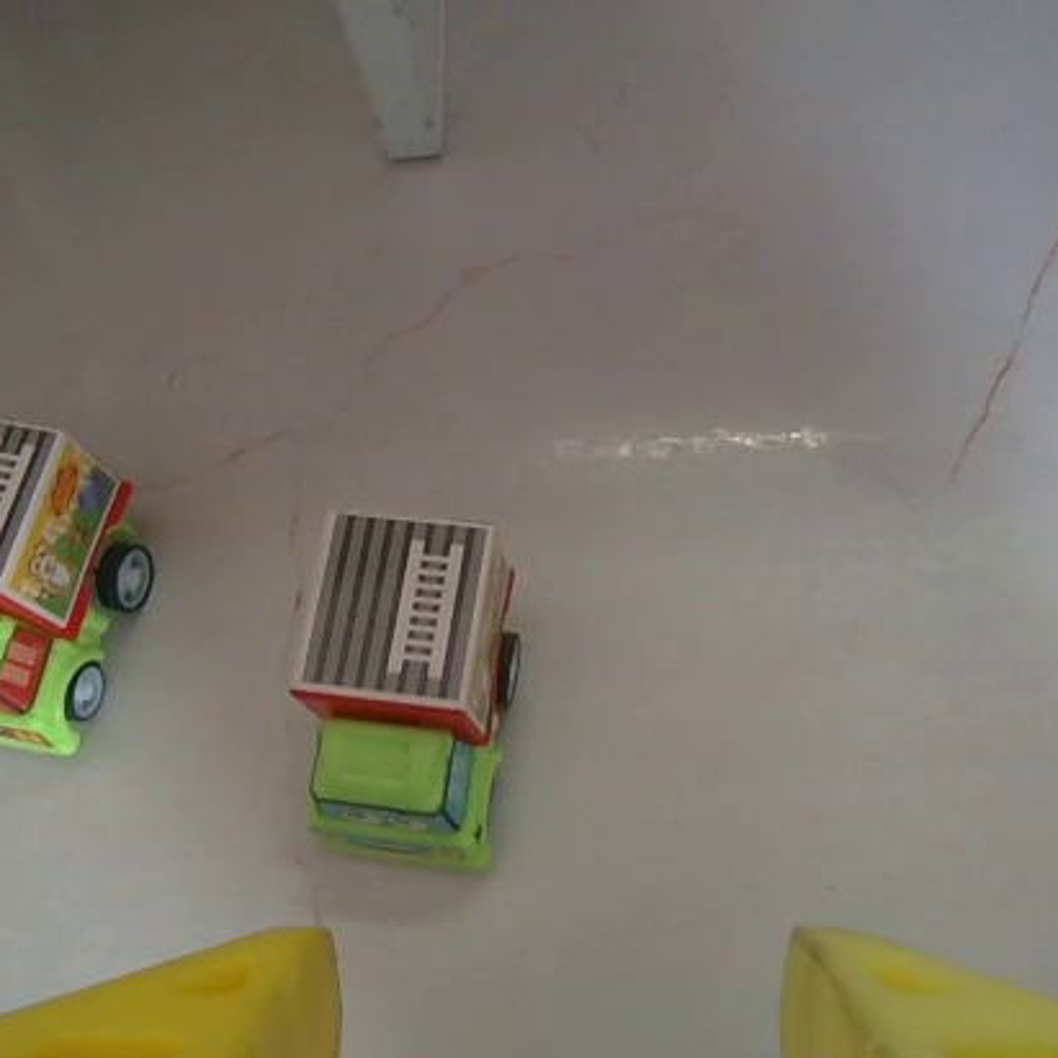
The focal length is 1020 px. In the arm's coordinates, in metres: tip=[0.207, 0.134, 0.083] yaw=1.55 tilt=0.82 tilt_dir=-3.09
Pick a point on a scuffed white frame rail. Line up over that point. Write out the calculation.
Scuffed white frame rail: at (402, 101)
Going straight down, the gripper lands at: (595, 981)
Offset right in the picture: about -0.036 m
Offset up in the picture: about 0.165 m
Picture right, in the arm's axes = (cos(yaw), sin(yaw)) = (cos(1.55), sin(1.55)) = (0.021, 1.000)
Picture up, in the arm's axes = (-sin(yaw), cos(yaw)) = (-1.000, 0.021)
Move = offset right * picture right + offset up * picture up = -0.036 * (0.021, 1.000) + 0.165 * (-1.000, 0.021) = (-0.166, -0.033) m
New position = tip + move = (0.207, 0.134) + (-0.166, -0.033) = (0.041, 0.101) m
Distance to move = sqrt((-0.166)^2 + (-0.033)^2) = 0.169 m
Lined up before the move (within 0.02 m)? 0.169 >= 0.02, so no
